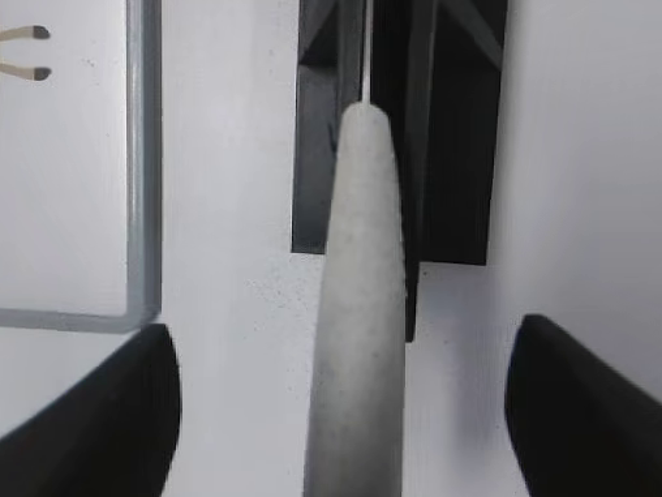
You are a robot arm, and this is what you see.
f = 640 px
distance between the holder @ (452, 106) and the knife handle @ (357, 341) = 0.149 m
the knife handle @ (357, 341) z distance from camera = 0.116 m
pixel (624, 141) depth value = 0.240 m
